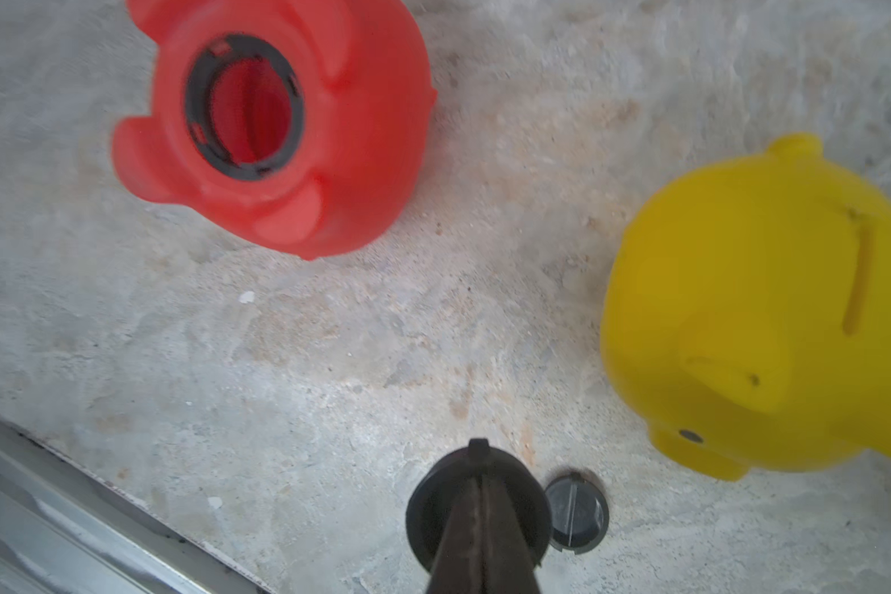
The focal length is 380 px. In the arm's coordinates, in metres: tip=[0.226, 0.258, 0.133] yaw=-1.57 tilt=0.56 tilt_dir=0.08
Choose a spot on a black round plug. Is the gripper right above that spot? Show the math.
Black round plug: at (423, 509)
Where the gripper would land: (492, 391)
Error right in the picture ~ -0.013 m
Error up in the picture ~ -0.002 m
Picture right, in the arm's axes = (cos(yaw), sin(yaw)) = (cos(-1.57), sin(-1.57)) = (0.001, -1.000)
Picture up, in the arm's axes = (-sin(yaw), cos(yaw)) = (1.000, 0.001)
Move = error right * picture right + error up * picture up = -0.013 * (0.001, -1.000) + (-0.002) * (1.000, 0.001) = (-0.002, 0.013) m
New position = tip + move = (0.226, 0.258) + (-0.002, 0.013) = (0.224, 0.271) m
Distance to move = sqrt((-0.002)**2 + 0.013**2) = 0.013 m
Lined up (within 0.02 m)? 0.013 < 0.02, so yes
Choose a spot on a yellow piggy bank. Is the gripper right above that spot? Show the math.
Yellow piggy bank: at (766, 313)
Where the gripper would land: (492, 391)
Error right in the picture ~ 0.083 m
Error up in the picture ~ 0.041 m
Picture right, in the arm's axes = (cos(yaw), sin(yaw)) = (cos(-1.57), sin(-1.57)) = (0.001, -1.000)
Picture up, in the arm's axes = (-sin(yaw), cos(yaw)) = (1.000, 0.001)
Move = error right * picture right + error up * picture up = 0.083 * (0.001, -1.000) + 0.041 * (1.000, 0.001) = (0.041, -0.083) m
New position = tip + move = (0.226, 0.258) + (0.041, -0.083) = (0.267, 0.175) m
Distance to move = sqrt(0.041**2 + (-0.083)**2) = 0.093 m
Lined up (within 0.02 m)? 0.093 >= 0.02, so no
